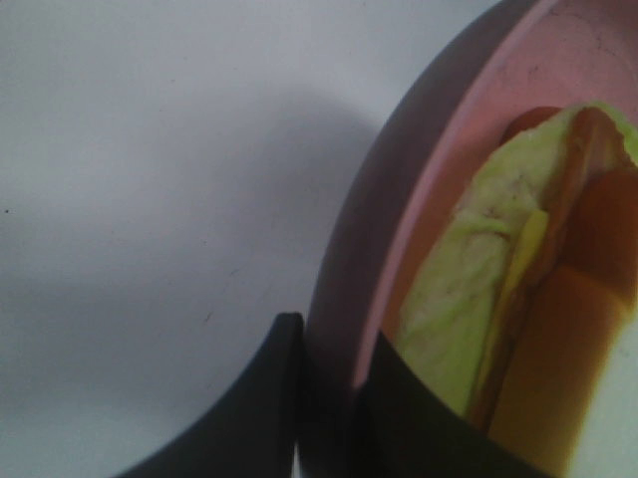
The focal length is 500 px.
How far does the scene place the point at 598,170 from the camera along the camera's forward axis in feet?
0.404

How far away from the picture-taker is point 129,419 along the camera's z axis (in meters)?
0.273

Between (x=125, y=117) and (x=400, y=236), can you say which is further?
(x=125, y=117)

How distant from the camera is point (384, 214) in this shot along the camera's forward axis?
0.082 meters

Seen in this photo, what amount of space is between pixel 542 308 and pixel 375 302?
0.187 ft

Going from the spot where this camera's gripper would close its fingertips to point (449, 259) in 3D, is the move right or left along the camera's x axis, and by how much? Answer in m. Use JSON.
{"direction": "right", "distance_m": 0.031}

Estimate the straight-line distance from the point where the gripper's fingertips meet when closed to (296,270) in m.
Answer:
0.194

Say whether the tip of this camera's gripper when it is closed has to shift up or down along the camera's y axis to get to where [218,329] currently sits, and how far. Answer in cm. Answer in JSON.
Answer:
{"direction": "down", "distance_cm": 3.3}

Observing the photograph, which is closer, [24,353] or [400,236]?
[400,236]

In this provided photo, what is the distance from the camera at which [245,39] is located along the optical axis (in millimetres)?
254

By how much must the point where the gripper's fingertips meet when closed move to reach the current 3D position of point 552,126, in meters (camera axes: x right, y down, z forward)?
(0.058, -0.054, 0.005)

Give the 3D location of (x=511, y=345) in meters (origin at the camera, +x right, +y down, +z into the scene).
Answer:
(0.045, 0.030, 0.118)

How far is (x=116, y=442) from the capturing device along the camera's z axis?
10.70 inches

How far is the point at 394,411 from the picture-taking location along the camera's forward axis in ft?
0.249

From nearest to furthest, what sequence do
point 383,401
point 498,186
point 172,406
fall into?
point 383,401, point 498,186, point 172,406

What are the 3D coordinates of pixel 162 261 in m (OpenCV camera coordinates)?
(-0.081, 0.022, 0.259)

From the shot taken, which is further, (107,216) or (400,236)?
(107,216)

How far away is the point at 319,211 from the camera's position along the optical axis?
31.2 cm

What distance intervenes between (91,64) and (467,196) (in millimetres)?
176

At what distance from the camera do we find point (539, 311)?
117 millimetres

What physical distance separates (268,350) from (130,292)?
180 millimetres

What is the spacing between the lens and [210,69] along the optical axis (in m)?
0.247

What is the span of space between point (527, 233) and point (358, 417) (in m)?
0.063

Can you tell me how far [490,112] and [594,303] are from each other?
5.2 centimetres

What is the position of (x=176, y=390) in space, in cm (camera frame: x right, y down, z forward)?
(-8.1, 9.8, 28.6)

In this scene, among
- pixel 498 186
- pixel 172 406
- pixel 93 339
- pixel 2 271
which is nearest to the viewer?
pixel 498 186

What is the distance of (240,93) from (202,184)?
5.2cm
